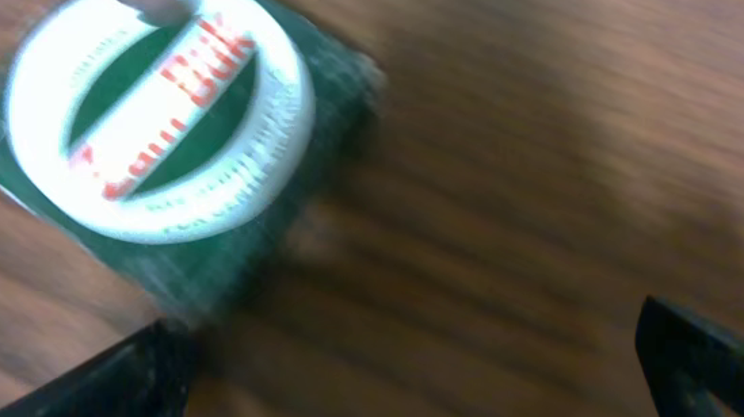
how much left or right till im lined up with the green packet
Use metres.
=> left 0.045 m
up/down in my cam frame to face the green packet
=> up
